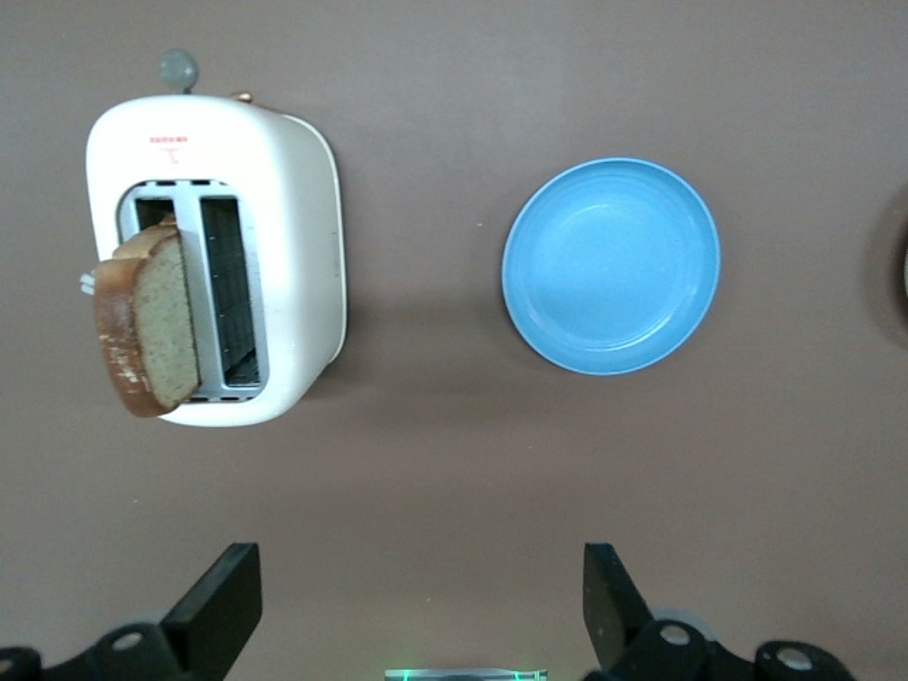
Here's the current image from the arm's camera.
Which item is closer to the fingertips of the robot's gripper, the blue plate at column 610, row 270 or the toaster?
toaster

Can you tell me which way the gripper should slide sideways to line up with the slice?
left

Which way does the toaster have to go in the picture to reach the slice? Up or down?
down

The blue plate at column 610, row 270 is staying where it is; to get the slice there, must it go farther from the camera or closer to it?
farther

